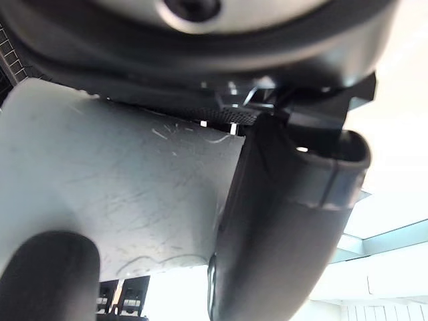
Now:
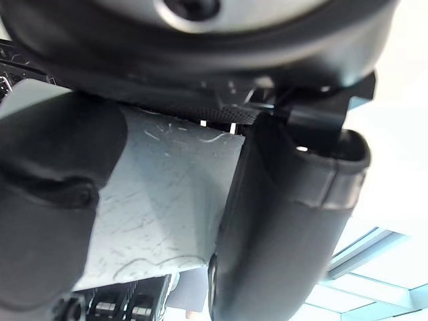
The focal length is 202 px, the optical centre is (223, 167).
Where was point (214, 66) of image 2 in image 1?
on the gripper
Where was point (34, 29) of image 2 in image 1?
on the gripper
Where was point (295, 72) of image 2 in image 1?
on the gripper
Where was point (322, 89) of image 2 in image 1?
on the gripper
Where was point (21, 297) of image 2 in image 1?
out of view
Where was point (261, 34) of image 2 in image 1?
on the gripper
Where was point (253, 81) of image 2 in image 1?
on the gripper
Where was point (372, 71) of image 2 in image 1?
on the gripper
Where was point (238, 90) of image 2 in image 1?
on the gripper
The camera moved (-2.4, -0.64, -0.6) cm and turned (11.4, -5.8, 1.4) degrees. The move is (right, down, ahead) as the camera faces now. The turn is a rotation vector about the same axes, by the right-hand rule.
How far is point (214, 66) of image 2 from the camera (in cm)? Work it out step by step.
Match in image 1: it moves with the camera, so can't triangulate
Depth by eye ≈ 4.6 cm
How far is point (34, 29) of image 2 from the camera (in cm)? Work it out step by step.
Match in image 1: it moves with the camera, so can't triangulate
Depth by eye ≈ 4.0 cm
